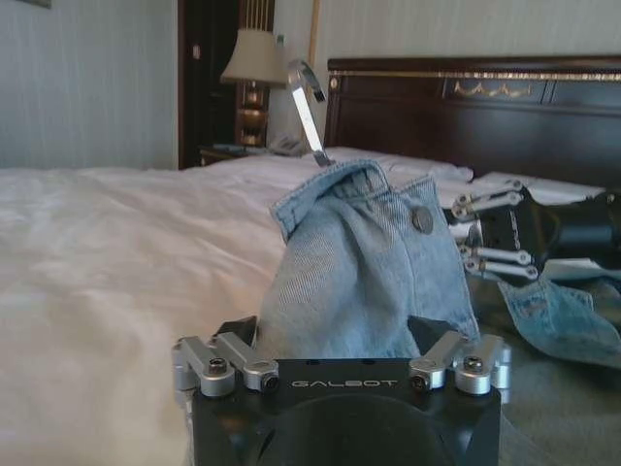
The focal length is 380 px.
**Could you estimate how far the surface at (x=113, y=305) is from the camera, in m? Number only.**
0.43

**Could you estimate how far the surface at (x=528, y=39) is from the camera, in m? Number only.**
1.69

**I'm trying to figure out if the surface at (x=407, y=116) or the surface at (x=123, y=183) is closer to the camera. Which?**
surface at (x=123, y=183)

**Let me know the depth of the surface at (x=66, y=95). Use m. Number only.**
2.73

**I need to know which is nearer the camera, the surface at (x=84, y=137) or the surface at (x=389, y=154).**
surface at (x=389, y=154)

